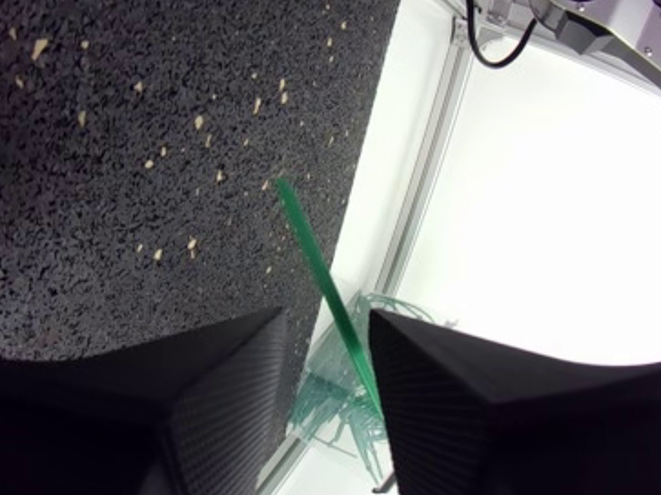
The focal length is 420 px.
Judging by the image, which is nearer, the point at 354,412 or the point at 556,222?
the point at 354,412

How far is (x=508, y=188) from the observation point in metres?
0.669

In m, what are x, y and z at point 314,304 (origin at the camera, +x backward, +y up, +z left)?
(-0.408, -0.057, 0.016)

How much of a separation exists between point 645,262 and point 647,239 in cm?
4.8

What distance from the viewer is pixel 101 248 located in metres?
0.130

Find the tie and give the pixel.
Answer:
[328,286]

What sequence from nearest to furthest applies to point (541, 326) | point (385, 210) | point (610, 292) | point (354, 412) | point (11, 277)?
point (11, 277) → point (354, 412) → point (385, 210) → point (610, 292) → point (541, 326)

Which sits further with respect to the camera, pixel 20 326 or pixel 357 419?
pixel 357 419

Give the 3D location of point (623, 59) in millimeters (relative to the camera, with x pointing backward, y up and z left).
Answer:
(-219, 129, -211)

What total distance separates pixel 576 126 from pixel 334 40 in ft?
1.786

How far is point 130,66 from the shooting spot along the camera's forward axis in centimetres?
10.7

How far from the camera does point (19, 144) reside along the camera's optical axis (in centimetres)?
8.4

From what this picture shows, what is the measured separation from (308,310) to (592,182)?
53.4 cm

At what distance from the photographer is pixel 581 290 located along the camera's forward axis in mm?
676

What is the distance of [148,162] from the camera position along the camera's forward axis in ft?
0.441

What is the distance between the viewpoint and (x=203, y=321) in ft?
0.715

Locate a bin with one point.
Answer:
(361, 421)

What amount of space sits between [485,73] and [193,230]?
60.1 centimetres

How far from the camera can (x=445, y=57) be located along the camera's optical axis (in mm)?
576
